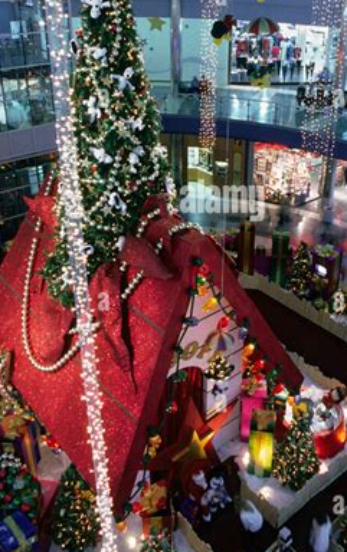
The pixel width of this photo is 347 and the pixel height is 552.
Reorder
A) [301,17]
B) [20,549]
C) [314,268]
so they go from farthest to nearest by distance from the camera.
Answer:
[301,17] → [314,268] → [20,549]

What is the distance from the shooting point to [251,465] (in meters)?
9.70

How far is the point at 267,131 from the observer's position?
16701mm

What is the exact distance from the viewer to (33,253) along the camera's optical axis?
8.93 m

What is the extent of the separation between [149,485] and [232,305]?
2.95 m

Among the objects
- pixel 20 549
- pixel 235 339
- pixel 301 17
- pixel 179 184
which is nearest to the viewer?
pixel 20 549

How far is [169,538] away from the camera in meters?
8.43

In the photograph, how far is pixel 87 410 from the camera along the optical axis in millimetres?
7779

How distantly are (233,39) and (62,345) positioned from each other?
1722 cm

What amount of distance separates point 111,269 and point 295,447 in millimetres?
3920

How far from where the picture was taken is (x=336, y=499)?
9.07 m

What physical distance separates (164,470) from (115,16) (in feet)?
19.6

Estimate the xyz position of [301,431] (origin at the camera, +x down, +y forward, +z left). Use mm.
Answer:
(2302, 9153, -1909)

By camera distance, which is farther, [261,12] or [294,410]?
[261,12]

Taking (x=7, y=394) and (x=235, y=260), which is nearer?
(x=7, y=394)

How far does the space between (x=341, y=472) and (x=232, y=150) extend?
1287cm

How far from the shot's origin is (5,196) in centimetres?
1585

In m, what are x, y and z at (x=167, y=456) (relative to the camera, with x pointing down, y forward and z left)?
(2.47, 8.66, 0.06)

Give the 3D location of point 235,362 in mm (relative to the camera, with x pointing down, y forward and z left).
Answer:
(1327, 9519, -965)

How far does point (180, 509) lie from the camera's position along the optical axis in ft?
29.7

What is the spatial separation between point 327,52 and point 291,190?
4883mm

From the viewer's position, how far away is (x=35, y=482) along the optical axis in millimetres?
8437

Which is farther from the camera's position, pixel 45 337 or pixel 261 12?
pixel 261 12
